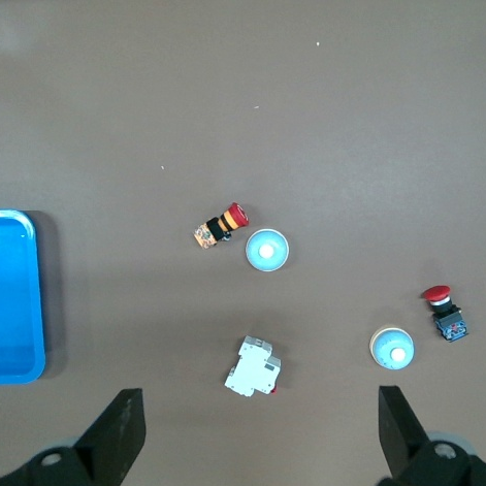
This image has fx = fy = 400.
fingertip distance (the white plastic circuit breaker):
442 millimeters.
